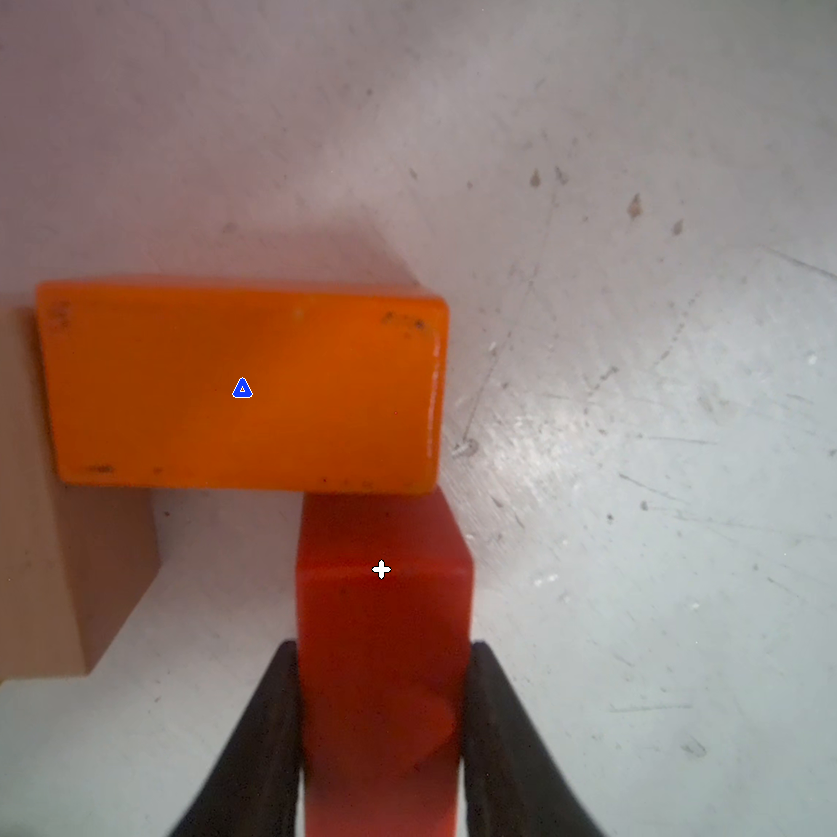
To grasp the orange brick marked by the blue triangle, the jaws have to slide left.
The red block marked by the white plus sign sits 3 cm from the gripper's fingertips.
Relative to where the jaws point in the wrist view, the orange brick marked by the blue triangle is 6 cm up.
